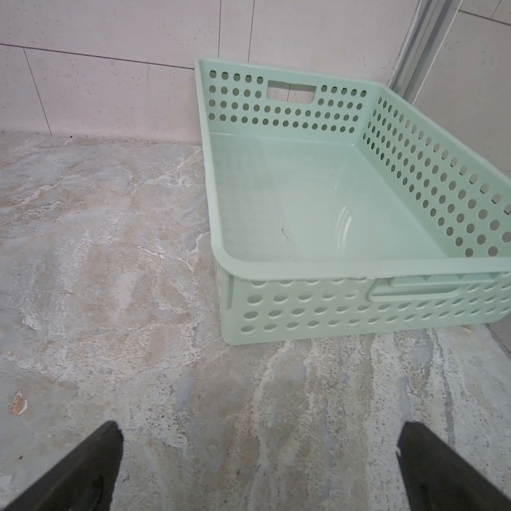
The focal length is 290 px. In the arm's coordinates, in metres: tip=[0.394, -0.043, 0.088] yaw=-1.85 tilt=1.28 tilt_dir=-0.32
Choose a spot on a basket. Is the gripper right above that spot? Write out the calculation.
Basket: pixel (372, 231)
Where the gripper would land: (245, 484)
Gap right in the picture: about 0.121 m
Gap up in the picture: about 0.204 m
Picture right, in the arm's axes = (cos(yaw), sin(yaw)) = (cos(-1.85), sin(-1.85)) = (-0.276, -0.961)
Picture up, in the arm's axes = (-sin(yaw), cos(yaw)) = (0.961, -0.276)
Move = gap right * picture right + gap up * picture up = 0.121 * (-0.276, -0.961) + 0.204 * (0.961, -0.276) = (0.163, -0.173) m
Target = tip + move = (0.394, -0.043) + (0.163, -0.173) = (0.557, -0.216) m
Length of the move = sqrt(0.163^2 + (-0.173)^2) = 0.238 m
Lined up (within 0.02 m)? 0.238 >= 0.02, so no
